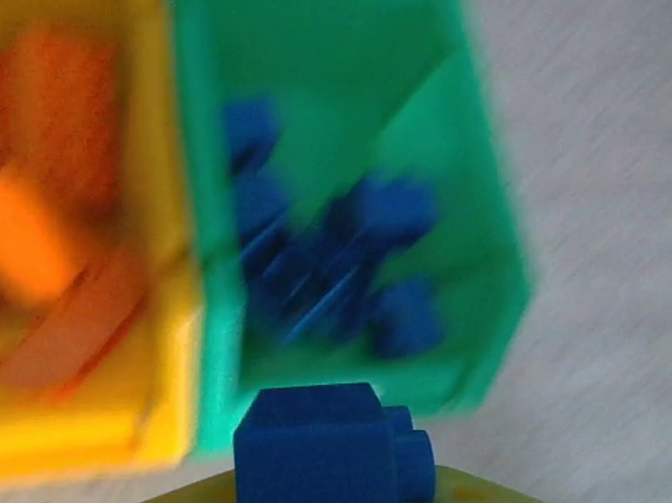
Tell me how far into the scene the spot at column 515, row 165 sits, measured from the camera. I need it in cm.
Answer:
32.7 centimeters
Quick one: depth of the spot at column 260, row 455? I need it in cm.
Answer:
6.4 centimeters
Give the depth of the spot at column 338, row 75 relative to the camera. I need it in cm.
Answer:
28.6 centimeters
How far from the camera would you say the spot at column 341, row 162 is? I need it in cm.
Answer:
28.2 centimeters
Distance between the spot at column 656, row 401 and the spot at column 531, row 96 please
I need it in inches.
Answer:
7.5 inches
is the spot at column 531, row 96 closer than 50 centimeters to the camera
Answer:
yes
